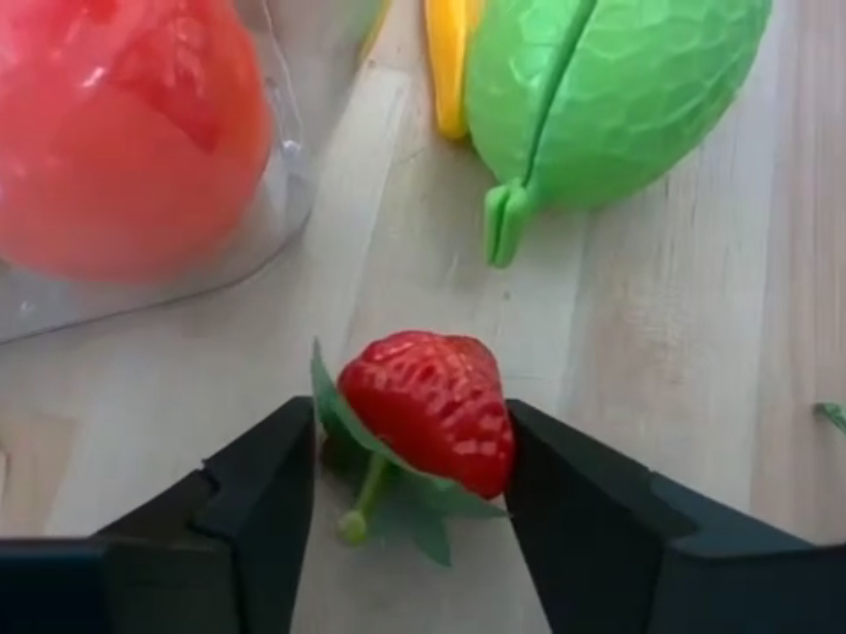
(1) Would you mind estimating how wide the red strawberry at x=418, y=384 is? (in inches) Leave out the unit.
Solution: 1.2
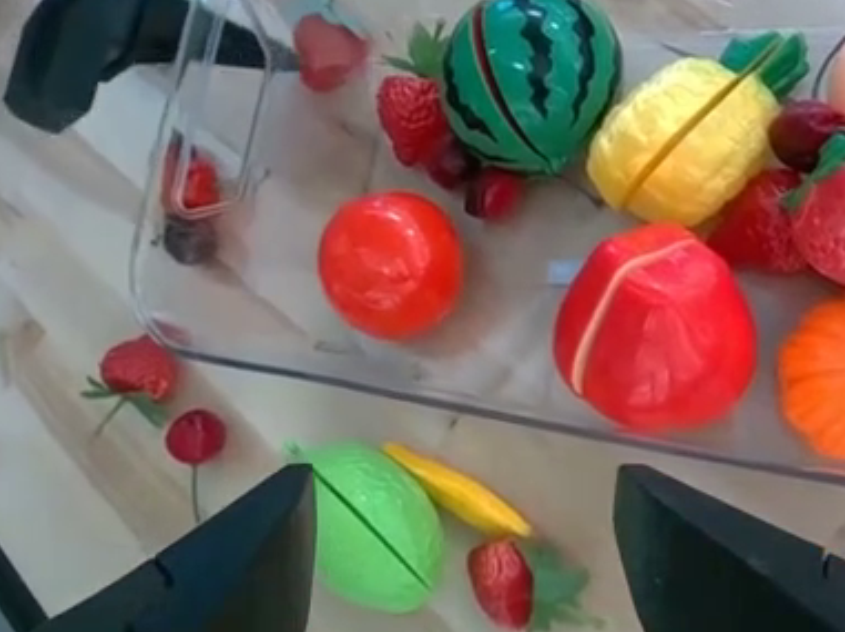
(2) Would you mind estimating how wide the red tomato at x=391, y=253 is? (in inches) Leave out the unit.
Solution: 2.0
